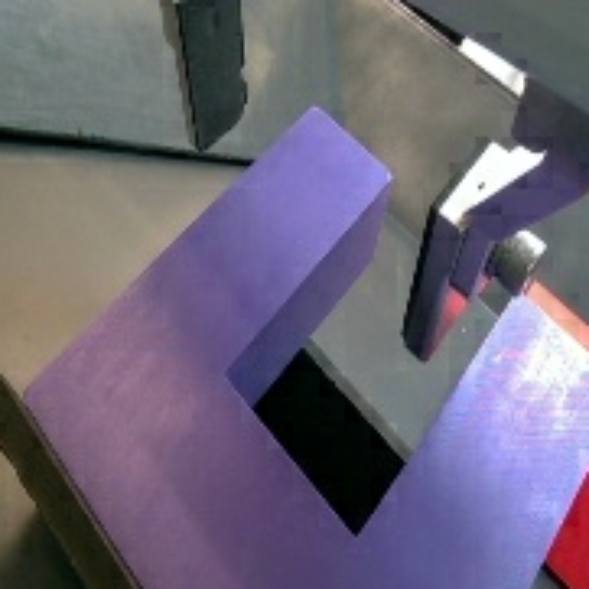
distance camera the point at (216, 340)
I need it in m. 0.168 metres from the camera.
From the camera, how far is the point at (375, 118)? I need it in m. Its depth is about 0.575 metres.
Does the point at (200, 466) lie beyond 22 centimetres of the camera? No.
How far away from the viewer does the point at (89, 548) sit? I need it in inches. Approximately 3.8 inches.
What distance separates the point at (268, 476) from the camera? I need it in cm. I'd say 14.7 centimetres.
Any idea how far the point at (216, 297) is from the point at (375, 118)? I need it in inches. Just about 17.4 inches.
